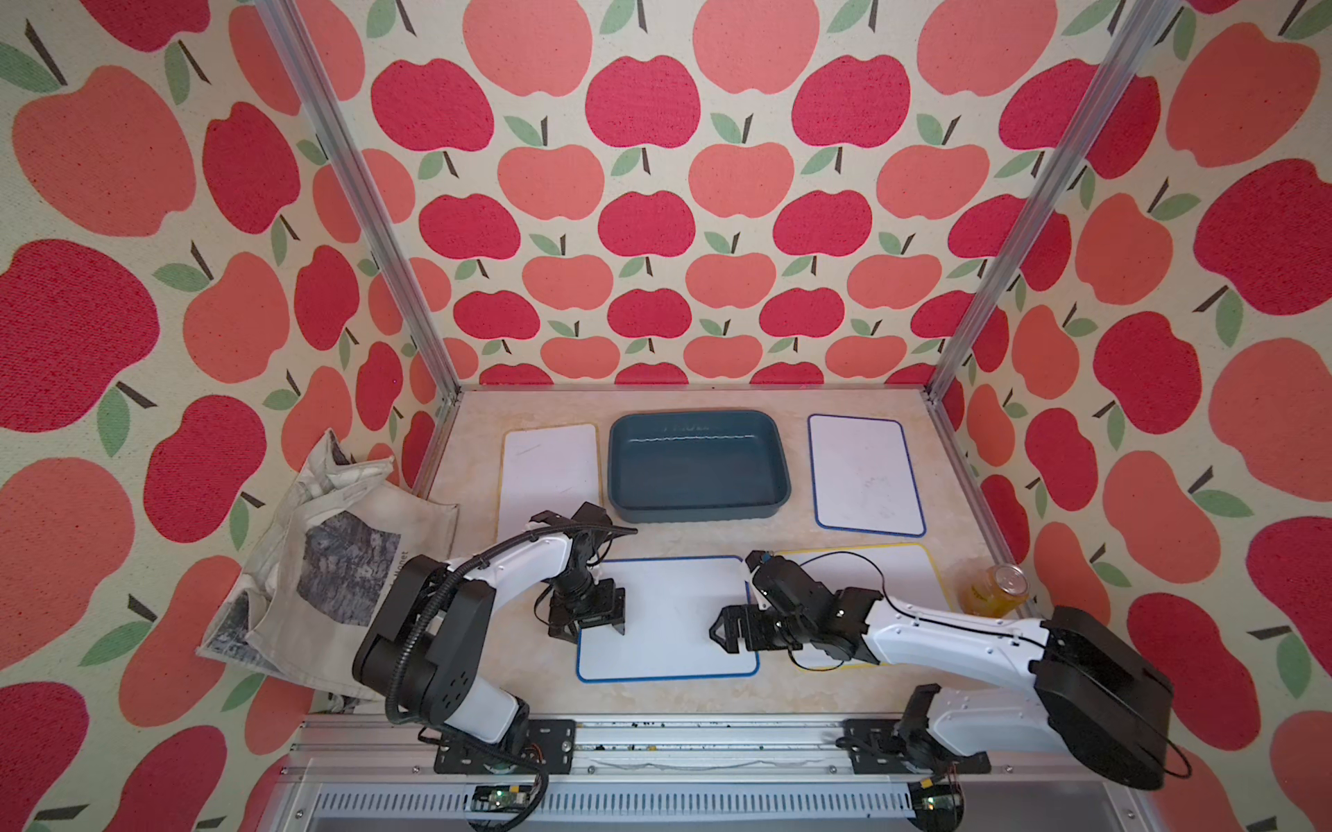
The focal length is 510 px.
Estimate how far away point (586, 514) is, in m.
0.78
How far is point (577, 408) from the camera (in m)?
1.20
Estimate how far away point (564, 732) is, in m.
0.76
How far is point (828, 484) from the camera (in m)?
1.05
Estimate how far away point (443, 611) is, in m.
0.50
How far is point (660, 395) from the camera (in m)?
1.22
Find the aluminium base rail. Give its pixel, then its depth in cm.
(322, 783), 72.9 cm
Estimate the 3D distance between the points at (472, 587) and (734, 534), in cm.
60.3
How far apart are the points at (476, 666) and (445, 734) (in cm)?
39.4
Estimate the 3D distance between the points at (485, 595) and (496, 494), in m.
0.61
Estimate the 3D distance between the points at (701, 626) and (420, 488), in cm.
67.7
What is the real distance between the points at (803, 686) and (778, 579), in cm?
27.6
